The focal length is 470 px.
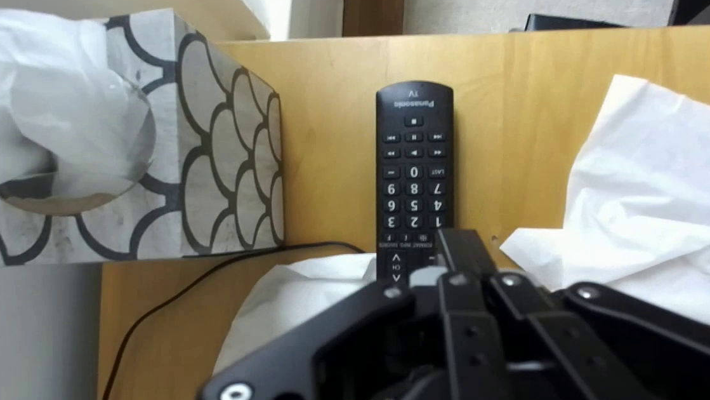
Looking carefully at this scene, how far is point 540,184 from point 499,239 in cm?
4.5

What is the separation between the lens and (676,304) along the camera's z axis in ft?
0.88

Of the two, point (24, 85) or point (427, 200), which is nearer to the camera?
point (24, 85)

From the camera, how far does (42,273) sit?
33.5 cm

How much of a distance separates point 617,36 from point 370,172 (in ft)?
0.60

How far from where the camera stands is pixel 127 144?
201 mm

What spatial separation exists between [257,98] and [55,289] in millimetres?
208

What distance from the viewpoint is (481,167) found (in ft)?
1.02

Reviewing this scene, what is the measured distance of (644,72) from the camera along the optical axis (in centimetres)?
29.5

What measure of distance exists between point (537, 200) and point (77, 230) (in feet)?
0.86

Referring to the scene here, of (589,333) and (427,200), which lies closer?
(589,333)

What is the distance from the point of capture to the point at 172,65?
0.701ft

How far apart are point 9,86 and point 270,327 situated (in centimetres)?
20.9

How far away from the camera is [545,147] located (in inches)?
11.97

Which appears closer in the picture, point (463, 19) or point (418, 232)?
point (418, 232)

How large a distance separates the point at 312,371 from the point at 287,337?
0.041 ft

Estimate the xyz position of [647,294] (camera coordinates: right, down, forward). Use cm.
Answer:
(17.6, 5.7, 27.3)

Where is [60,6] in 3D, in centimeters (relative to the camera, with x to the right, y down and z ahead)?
(-21.5, -14.2, 35.3)

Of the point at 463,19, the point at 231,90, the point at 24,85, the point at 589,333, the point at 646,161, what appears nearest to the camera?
the point at 589,333

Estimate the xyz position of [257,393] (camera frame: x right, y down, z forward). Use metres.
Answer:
(-0.018, 0.035, 0.085)

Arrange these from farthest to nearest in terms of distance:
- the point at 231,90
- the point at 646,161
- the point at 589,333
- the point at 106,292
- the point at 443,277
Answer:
the point at 106,292 > the point at 646,161 > the point at 231,90 > the point at 443,277 > the point at 589,333

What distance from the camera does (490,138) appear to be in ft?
1.02

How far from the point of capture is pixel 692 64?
0.952ft
